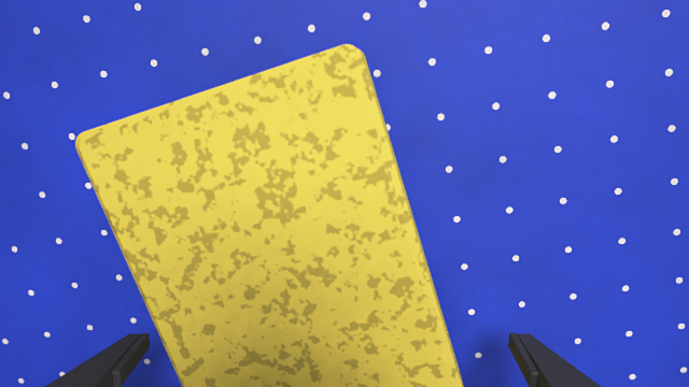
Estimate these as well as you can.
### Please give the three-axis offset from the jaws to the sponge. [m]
Left: 0.010m, up: 0.040m and back: 0.023m.

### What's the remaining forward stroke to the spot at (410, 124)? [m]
0.016m.

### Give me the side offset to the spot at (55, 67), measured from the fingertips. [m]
Left: 0.080m.

